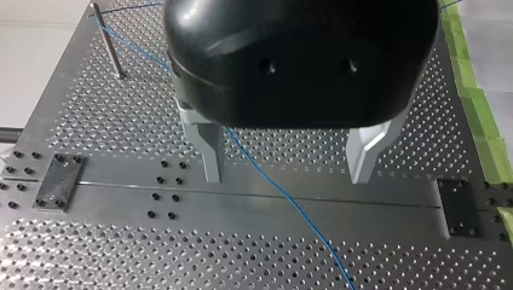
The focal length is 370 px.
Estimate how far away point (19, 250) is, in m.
0.520
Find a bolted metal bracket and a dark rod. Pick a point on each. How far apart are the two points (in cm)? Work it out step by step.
Bolted metal bracket: pixel (53, 196), depth ≈ 56.2 cm
Dark rod: pixel (10, 133), depth ≈ 66.3 cm
Offset in the image plane ≈ 17.0 cm
Depth offset = 66.3 - 56.2 = 10.1 cm
Distance = √(offset in the image plane² + depth offset²) = √(17.0² + 10.1²) = 19.8 cm
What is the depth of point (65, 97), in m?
0.678
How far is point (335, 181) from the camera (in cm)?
59.7
